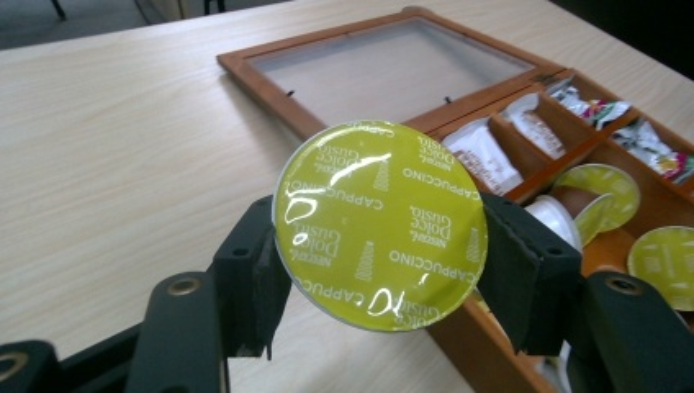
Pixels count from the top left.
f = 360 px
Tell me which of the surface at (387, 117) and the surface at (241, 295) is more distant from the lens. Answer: the surface at (387, 117)
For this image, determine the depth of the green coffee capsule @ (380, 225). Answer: approx. 8.8cm
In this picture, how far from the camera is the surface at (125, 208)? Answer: approx. 22.8cm
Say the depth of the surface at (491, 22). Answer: approx. 47.7cm
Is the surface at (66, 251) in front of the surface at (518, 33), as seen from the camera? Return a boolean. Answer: true
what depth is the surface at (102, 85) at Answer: approx. 29.2cm
